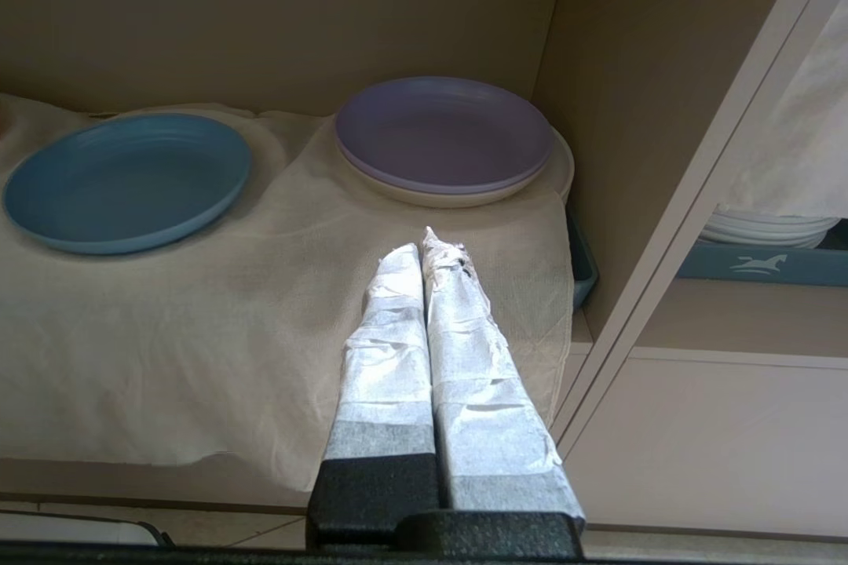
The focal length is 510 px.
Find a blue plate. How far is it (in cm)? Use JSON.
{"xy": [126, 181], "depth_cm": 45.2}
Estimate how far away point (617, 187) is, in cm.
42.6
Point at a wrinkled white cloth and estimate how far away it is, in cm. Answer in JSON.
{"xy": [110, 337], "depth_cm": 42.9}
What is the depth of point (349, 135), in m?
0.466
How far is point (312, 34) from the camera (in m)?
0.595
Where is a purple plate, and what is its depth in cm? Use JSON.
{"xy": [443, 133], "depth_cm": 51.4}
